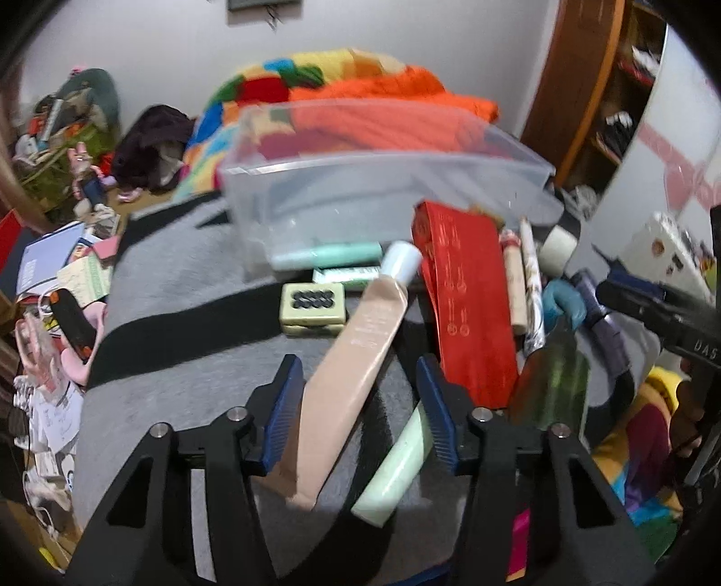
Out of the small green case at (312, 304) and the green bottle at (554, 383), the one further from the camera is the small green case.
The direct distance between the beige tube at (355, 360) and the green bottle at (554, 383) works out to 9.4 cm.
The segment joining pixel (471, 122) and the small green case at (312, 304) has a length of 28.4 cm.
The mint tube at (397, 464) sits 9.6 cm from the camera.
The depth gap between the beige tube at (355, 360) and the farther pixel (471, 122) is 13.8 cm.
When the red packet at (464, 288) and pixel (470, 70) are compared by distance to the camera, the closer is the red packet at (464, 288).
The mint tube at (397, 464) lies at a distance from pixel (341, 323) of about 7.6 cm.
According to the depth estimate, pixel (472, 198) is 19.1 cm from the camera.
